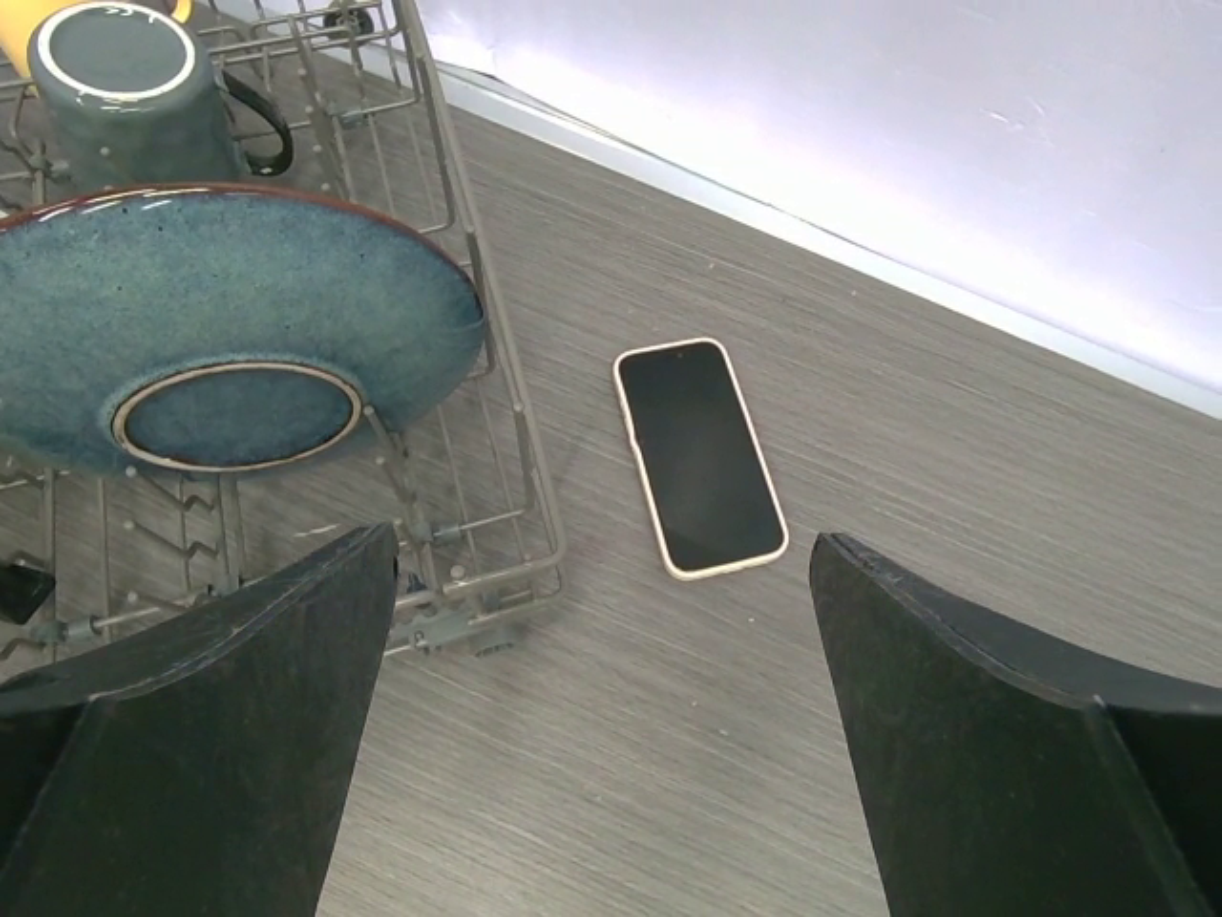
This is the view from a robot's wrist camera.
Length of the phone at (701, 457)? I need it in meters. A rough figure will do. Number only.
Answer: 0.15
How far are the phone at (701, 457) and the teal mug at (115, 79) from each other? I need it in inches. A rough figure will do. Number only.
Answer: 15
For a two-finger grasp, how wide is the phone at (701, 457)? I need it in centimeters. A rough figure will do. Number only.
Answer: 8
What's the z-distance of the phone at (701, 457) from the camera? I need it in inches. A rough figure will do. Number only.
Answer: 18
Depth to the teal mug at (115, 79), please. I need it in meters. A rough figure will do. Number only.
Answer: 0.38
